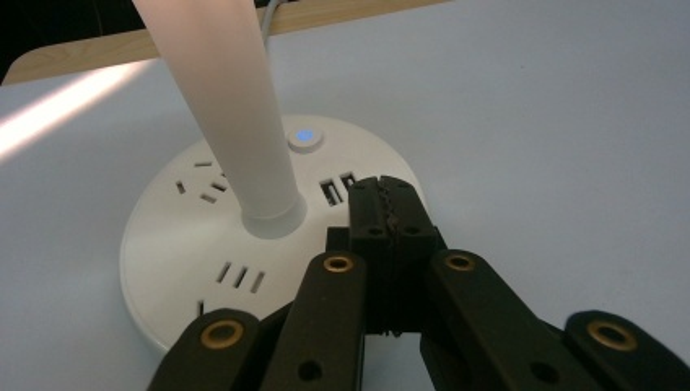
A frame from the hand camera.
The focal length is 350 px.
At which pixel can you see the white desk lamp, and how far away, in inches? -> <236, 123>, 4 inches
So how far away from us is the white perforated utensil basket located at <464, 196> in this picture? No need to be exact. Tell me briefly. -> I don't see a white perforated utensil basket.
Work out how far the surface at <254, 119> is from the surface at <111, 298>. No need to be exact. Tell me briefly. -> I'd say 5 inches.
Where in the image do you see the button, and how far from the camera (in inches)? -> <303, 137>, 6 inches
